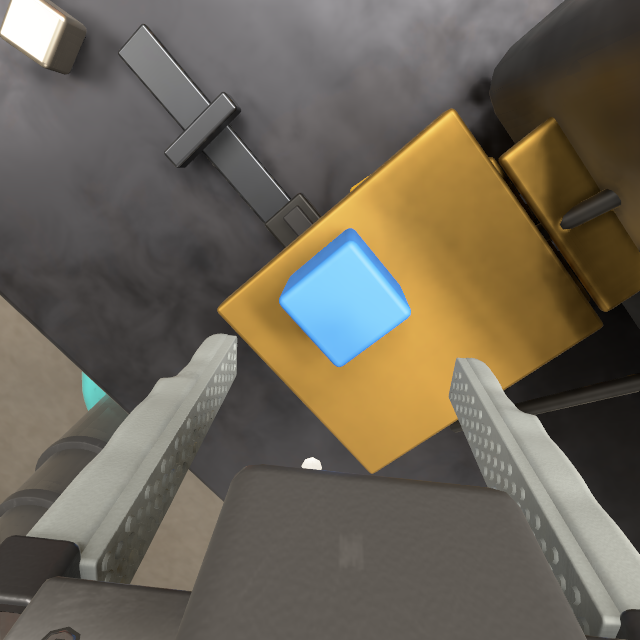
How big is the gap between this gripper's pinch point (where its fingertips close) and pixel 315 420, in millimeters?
344

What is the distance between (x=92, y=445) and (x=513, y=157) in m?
0.685

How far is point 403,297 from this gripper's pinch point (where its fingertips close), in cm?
7.7

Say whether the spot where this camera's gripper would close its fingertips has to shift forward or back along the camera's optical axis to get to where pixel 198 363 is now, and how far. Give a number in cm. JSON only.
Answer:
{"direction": "back", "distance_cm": 2.7}

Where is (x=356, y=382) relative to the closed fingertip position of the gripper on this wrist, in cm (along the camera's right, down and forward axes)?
(1.5, 2.3, 12.3)

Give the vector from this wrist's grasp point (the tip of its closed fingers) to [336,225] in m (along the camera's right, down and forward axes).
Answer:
(0.001, -0.072, 0.090)

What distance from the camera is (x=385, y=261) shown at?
26.3 centimetres

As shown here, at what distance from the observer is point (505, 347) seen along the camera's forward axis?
27.6 cm

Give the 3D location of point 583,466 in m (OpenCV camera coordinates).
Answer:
(0.296, 0.165, 0.498)

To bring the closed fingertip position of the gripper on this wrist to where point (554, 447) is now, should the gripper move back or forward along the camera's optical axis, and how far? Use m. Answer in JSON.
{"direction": "back", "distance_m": 0.055}

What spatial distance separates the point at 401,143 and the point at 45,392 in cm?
145.2

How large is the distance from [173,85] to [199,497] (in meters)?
1.433

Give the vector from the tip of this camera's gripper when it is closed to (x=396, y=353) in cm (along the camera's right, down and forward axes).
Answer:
(4.0, 0.4, 11.4)

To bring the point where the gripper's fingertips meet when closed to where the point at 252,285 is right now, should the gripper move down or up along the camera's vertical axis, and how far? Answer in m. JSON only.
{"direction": "up", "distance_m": 0.039}

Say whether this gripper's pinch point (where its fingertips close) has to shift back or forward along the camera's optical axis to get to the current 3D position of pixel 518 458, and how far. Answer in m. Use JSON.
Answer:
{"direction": "back", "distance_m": 0.060}

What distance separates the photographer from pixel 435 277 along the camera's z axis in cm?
26.4

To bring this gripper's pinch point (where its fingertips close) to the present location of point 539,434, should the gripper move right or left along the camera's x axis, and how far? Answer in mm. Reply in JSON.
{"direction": "right", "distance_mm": 49}

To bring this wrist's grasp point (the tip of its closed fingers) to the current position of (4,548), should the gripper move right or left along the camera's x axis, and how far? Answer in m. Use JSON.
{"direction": "left", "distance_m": 0.058}

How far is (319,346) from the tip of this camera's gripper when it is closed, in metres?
0.063

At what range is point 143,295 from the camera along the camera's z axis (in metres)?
0.460
